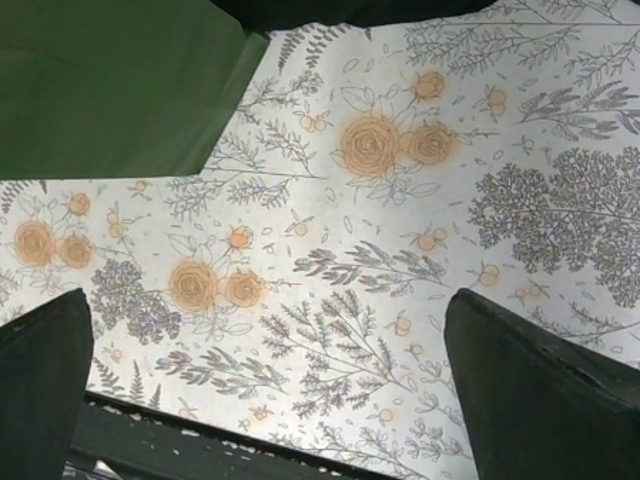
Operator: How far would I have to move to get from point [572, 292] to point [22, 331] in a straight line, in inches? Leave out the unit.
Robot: 15.0
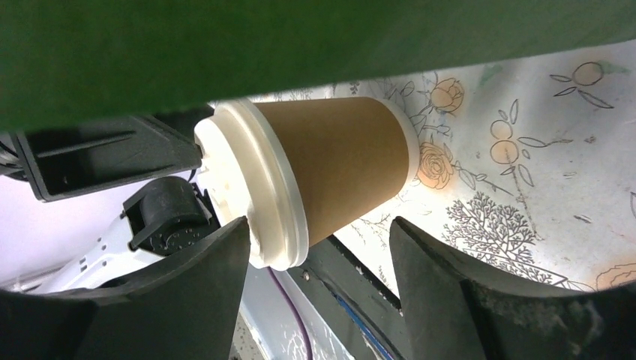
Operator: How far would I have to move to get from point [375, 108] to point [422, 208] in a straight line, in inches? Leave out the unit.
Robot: 2.6
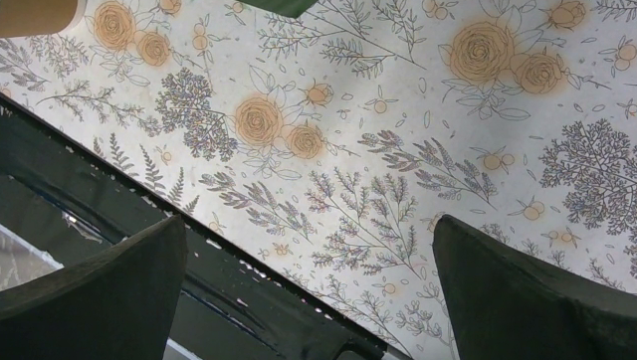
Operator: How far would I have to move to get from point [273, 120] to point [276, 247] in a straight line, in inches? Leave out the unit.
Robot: 4.3
